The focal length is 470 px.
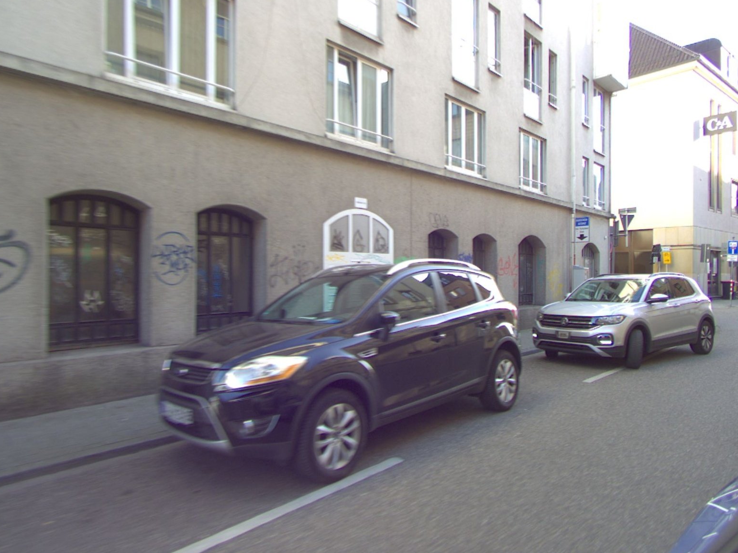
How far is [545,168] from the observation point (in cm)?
1394

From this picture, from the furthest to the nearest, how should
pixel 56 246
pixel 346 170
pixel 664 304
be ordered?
pixel 664 304
pixel 346 170
pixel 56 246

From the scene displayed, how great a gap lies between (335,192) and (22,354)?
4.89 meters

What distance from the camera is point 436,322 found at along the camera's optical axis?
4.61 meters

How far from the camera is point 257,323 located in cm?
433

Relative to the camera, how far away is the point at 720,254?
28.7 metres

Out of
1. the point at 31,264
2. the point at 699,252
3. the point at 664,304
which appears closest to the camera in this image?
the point at 31,264

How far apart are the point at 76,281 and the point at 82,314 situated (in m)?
0.55

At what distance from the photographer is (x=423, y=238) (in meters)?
9.65

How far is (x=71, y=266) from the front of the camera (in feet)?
17.6

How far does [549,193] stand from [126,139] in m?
11.4

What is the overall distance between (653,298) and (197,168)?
7.85m

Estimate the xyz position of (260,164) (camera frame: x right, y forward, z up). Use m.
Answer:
(-1.59, 6.83, 1.58)

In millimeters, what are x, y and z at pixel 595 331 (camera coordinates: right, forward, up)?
(3719, 8088, -878)

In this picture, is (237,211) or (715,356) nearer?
(237,211)

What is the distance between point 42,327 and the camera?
4854 mm

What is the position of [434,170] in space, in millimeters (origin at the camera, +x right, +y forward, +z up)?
(1319, 9721, 2085)

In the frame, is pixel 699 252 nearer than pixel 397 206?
No

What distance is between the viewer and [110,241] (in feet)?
18.6

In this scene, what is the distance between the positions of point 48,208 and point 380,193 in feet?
17.3

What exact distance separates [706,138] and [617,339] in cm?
2504

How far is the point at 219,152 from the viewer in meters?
6.36
